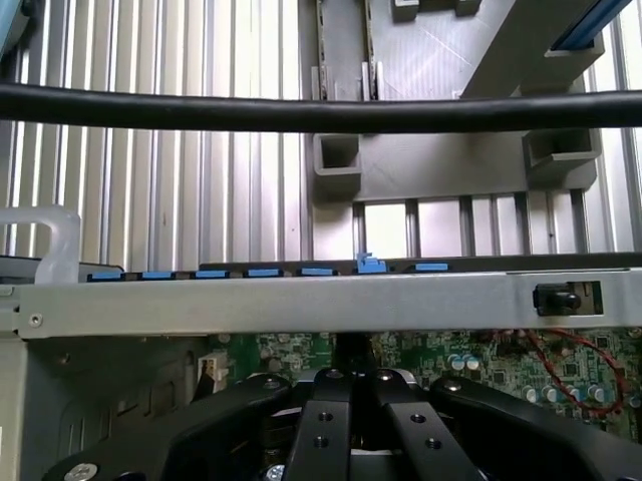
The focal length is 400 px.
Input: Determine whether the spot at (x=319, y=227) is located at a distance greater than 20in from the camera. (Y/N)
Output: N
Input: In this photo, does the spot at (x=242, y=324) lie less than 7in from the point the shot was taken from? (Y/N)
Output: Y
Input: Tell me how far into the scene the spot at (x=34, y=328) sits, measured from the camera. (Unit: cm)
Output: The depth is 12.6cm.
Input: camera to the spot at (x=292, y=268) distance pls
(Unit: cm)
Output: That's 28.1cm.
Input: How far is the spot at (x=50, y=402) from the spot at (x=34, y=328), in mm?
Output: Approximately 33mm.
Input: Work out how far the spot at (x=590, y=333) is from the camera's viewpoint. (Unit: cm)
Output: Estimated at 25.4cm.
